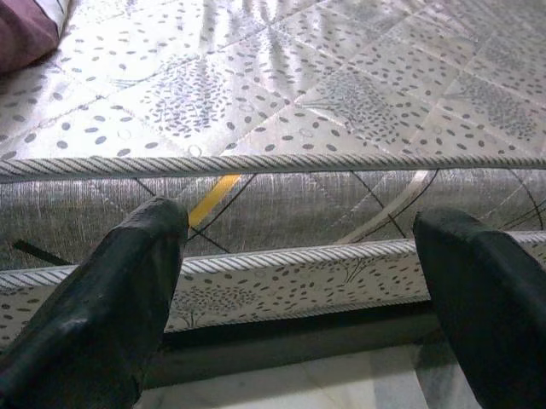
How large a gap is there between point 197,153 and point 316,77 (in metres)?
0.152

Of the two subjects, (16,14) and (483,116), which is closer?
(16,14)

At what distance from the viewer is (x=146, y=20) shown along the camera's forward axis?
33.5 cm

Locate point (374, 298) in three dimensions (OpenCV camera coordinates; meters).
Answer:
(0.108, 0.103, 0.367)

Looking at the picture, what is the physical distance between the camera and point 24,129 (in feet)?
0.721

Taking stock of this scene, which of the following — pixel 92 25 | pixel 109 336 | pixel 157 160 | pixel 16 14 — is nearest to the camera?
pixel 109 336

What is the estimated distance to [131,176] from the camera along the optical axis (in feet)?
0.694

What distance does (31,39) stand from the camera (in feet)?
0.831

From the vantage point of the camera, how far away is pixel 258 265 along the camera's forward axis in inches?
10.02

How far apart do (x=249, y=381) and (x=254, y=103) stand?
44.3 cm

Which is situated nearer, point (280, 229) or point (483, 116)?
point (280, 229)

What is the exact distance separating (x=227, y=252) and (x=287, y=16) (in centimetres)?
29.4

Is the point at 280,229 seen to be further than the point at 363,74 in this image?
No

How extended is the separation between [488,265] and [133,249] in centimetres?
6.9

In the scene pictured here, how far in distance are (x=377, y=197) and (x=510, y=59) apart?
325mm

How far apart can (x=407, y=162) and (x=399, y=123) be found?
53 mm

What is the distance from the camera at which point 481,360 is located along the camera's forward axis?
0.071 metres

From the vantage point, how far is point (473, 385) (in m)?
0.074

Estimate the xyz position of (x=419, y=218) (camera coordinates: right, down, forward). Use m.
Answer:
(0.043, 0.005, 0.101)

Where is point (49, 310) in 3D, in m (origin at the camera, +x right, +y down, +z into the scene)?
(-0.036, 0.017, 0.056)

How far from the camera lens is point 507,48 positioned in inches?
17.67

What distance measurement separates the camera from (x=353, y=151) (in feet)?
0.856

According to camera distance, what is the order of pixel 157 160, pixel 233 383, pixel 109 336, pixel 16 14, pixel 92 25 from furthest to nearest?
pixel 233 383, pixel 92 25, pixel 16 14, pixel 157 160, pixel 109 336
